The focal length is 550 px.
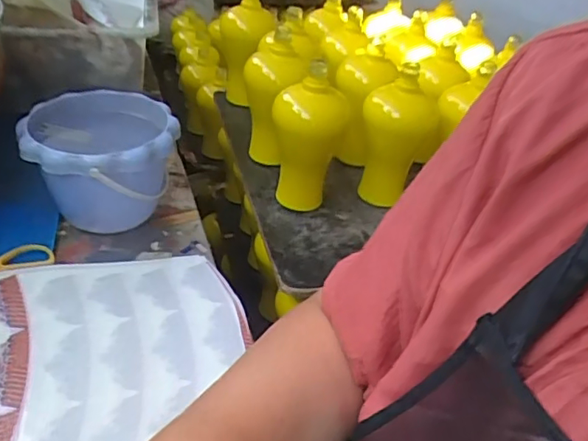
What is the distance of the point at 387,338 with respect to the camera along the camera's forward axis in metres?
0.318

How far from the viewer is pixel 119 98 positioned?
0.636 metres

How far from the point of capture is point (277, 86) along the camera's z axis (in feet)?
2.579

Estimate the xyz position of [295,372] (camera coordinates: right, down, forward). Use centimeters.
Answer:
(0.1, 9.1, 32.9)

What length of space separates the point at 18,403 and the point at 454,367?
35.0 cm

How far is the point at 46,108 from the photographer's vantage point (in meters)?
0.598

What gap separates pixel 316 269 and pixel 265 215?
0.424 feet

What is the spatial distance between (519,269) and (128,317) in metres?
0.378

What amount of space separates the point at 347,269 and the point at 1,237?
1.345ft

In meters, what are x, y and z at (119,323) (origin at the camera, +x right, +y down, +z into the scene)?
(-0.160, 0.094, 0.504)

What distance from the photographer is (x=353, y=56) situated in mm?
895

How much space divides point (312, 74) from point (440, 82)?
237mm

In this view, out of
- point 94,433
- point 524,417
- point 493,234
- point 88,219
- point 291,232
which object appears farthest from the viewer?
point 291,232

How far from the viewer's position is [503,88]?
0.257 meters

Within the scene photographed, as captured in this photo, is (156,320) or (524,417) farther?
(156,320)

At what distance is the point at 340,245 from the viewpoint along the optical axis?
74.7 centimetres

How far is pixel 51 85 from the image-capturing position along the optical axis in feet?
2.593

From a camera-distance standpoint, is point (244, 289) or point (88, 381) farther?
point (244, 289)

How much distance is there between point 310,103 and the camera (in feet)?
2.278

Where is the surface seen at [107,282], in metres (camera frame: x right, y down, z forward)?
(-0.184, 0.061, 0.543)

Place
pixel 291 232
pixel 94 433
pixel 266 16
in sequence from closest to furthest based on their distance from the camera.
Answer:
pixel 94 433 → pixel 291 232 → pixel 266 16

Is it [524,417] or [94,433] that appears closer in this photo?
[524,417]

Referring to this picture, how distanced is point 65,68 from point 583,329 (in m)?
0.751
